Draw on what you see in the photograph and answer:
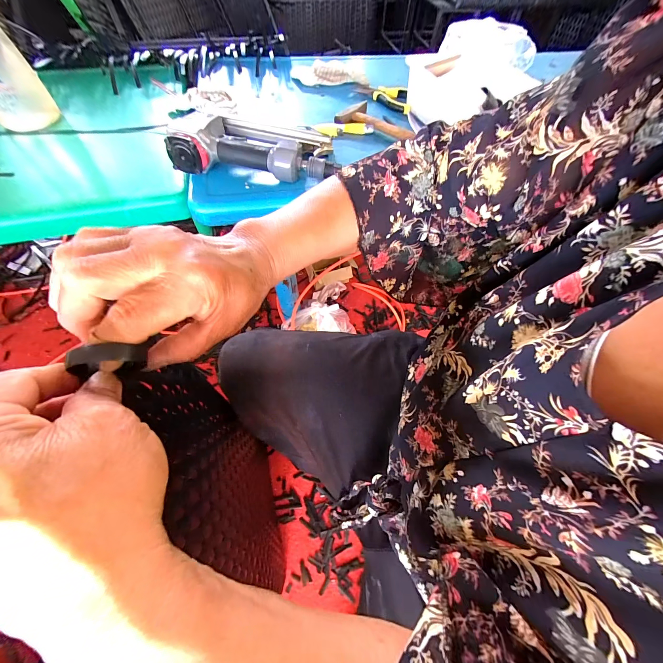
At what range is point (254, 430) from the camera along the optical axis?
38.8 cm

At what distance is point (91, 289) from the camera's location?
132 mm

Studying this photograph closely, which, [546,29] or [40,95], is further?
[546,29]

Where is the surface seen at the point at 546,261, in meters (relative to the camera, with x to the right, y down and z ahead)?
(0.145, -0.047, 0.190)

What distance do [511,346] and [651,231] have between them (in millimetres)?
90

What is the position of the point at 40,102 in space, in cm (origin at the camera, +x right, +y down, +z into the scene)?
(-58.1, -45.7, 56.3)

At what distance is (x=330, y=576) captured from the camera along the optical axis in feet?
1.998

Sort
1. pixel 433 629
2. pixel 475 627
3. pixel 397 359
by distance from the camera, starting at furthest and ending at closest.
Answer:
pixel 397 359 → pixel 475 627 → pixel 433 629

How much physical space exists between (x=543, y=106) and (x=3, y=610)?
1.135 ft

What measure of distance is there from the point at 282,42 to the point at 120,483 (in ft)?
3.405

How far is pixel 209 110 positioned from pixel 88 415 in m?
0.686

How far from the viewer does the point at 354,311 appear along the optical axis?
96.1 centimetres

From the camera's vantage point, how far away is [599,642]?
113mm

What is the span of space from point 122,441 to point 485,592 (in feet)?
0.640

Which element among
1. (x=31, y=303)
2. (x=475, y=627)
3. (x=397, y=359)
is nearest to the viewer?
(x=475, y=627)

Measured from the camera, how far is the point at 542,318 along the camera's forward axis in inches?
7.15

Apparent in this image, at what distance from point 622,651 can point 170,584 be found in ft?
0.551

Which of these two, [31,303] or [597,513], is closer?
[597,513]

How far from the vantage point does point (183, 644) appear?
3.24 inches

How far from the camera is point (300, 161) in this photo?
455 millimetres

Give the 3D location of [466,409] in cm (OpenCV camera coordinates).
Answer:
(9.6, 5.6, 20.1)

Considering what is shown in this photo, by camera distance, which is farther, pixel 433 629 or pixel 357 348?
pixel 357 348

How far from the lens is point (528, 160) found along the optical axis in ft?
0.636
